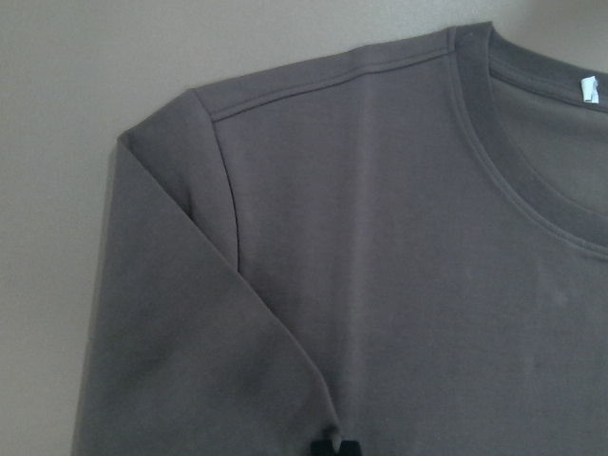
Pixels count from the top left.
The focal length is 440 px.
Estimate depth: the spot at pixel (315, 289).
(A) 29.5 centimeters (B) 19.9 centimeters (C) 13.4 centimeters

B

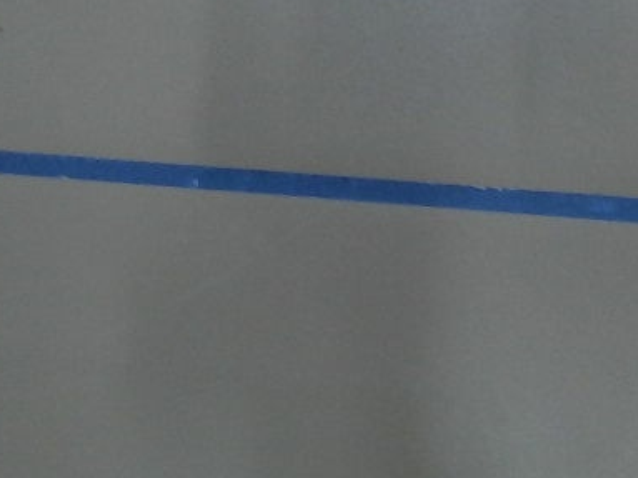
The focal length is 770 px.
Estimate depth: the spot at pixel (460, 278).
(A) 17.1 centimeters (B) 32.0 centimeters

B

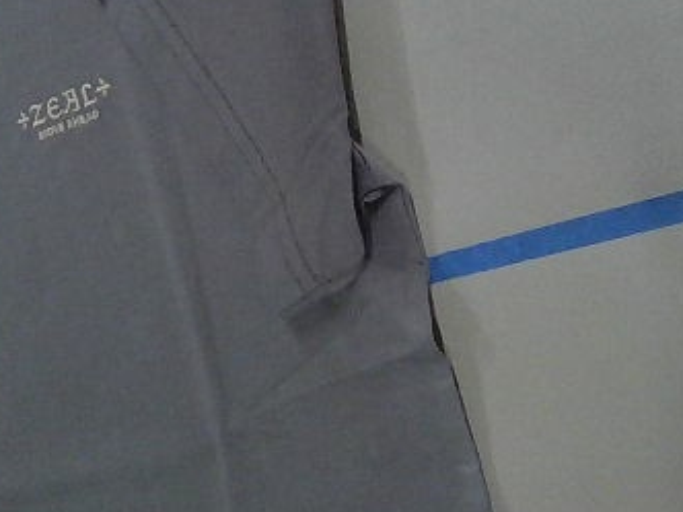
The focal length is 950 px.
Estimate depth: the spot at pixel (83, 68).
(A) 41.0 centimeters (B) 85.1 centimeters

A

